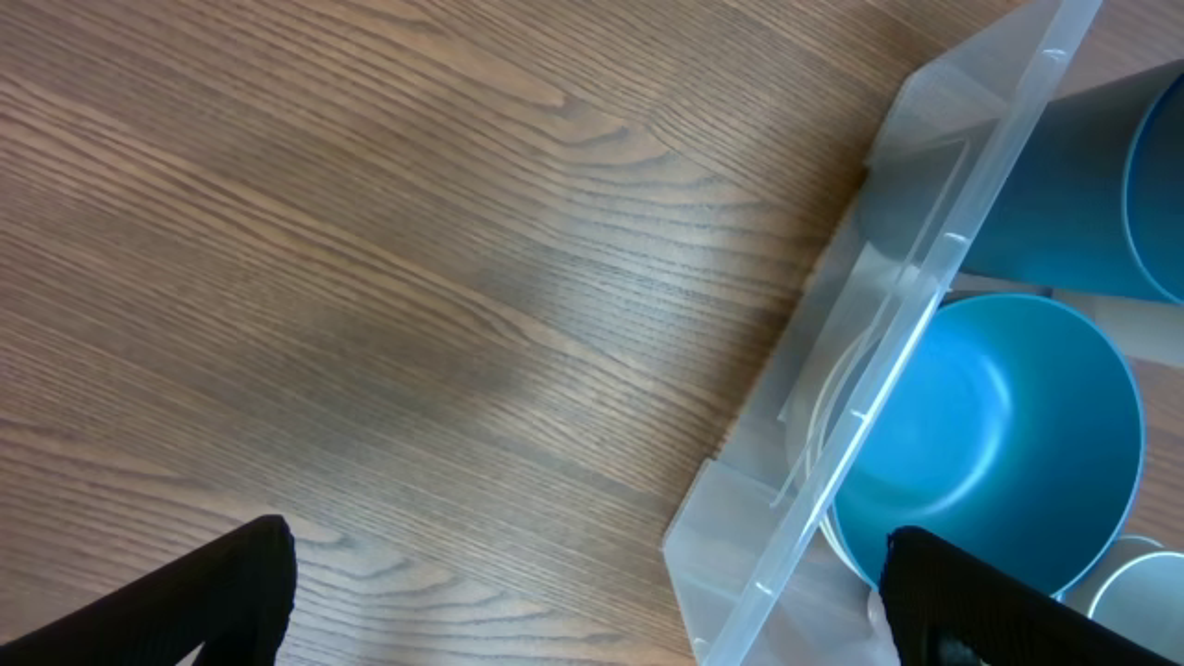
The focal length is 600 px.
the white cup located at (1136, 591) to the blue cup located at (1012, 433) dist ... 9.8 centimetres.
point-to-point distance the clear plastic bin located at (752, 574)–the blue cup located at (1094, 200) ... 18.8 centimetres.
